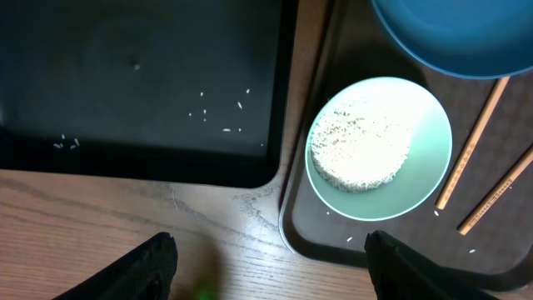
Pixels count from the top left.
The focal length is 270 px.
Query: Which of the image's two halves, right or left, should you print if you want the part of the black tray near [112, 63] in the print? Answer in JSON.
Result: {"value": "left"}
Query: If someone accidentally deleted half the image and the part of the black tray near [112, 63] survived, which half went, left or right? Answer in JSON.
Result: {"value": "right"}
